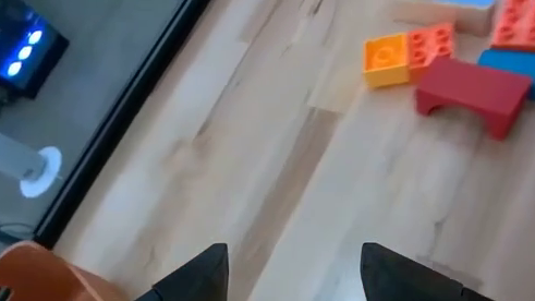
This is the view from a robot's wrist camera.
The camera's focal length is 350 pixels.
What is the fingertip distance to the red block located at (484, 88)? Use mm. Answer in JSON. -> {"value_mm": 189}
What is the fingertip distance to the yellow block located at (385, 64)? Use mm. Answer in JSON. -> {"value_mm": 212}
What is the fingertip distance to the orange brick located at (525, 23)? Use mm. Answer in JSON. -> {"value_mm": 247}
